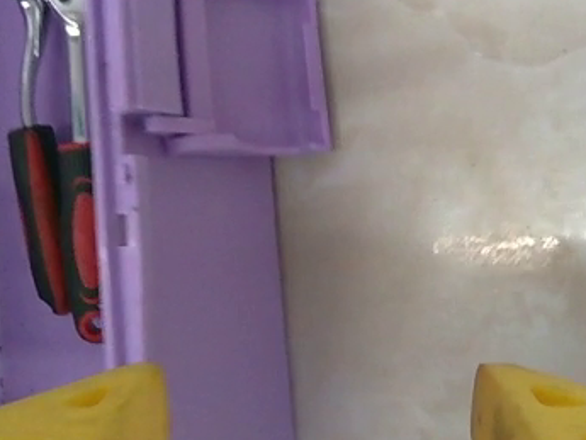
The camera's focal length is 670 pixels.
How much up-down offset separates the flip latch at (240,62) from the TCP's approach line in the tool frame?
Up: 0.6 inches.
Please say if the flip latch at (240,62) is on the left or right of the tool.
Left.
Would the flip latch at (240,62) remain out ahead of the end effector after it moves 9 inches forward?
No.
